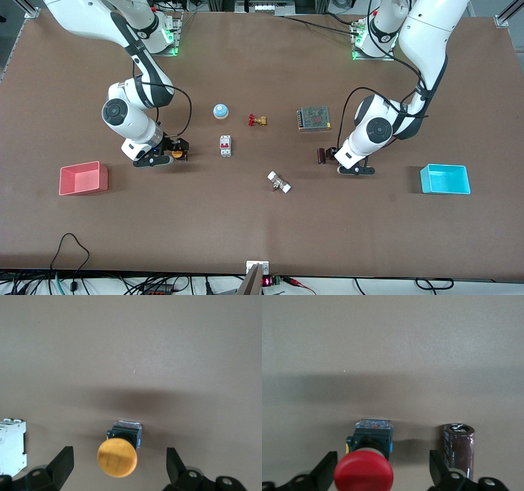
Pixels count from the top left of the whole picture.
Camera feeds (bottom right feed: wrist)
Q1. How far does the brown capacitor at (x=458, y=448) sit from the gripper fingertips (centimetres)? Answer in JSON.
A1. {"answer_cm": 7.7}

